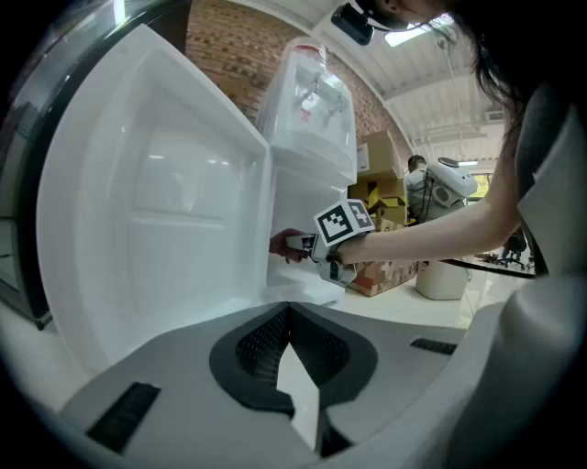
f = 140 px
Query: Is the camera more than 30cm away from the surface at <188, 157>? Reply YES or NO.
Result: NO
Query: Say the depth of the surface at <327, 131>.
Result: 36.7cm
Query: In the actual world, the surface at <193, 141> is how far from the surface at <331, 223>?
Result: 23.8cm
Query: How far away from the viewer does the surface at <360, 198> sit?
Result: 68.7cm
